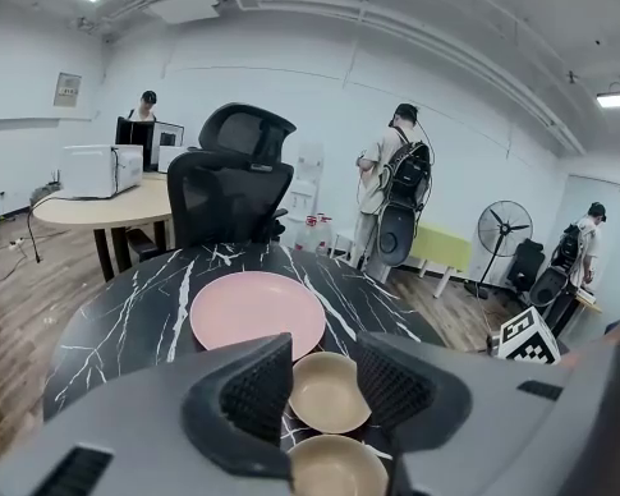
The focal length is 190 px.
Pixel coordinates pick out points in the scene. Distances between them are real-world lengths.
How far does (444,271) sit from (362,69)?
9.495 feet

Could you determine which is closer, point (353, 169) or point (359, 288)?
point (359, 288)

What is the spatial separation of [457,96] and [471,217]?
5.349 feet

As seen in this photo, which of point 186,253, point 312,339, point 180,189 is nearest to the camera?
point 312,339

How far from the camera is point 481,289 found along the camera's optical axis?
7.549 feet

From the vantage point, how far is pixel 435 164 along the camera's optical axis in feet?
6.47

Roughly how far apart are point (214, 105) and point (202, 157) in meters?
2.35

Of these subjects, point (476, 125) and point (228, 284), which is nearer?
point (228, 284)

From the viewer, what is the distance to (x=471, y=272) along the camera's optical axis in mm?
2417

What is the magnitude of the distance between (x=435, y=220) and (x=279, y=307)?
99.02 inches

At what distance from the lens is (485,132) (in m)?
1.73

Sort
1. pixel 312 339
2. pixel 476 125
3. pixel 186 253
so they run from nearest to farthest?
1. pixel 312 339
2. pixel 186 253
3. pixel 476 125

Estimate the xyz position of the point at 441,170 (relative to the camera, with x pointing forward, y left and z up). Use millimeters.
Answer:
(1988, -1628, 962)

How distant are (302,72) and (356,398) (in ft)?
8.93

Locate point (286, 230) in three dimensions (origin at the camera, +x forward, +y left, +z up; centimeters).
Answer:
(216.9, 26.2, 19.6)

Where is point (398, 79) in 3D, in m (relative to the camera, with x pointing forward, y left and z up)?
(1.673, -1.010, 1.975)

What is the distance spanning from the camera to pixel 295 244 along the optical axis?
6.562 feet

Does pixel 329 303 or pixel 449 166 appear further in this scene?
pixel 449 166

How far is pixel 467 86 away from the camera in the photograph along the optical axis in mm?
1553

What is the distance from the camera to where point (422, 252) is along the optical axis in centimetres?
178.2

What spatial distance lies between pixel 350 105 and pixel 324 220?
1378mm

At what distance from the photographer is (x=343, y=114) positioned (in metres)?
1.89

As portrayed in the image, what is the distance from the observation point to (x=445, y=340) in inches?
52.75
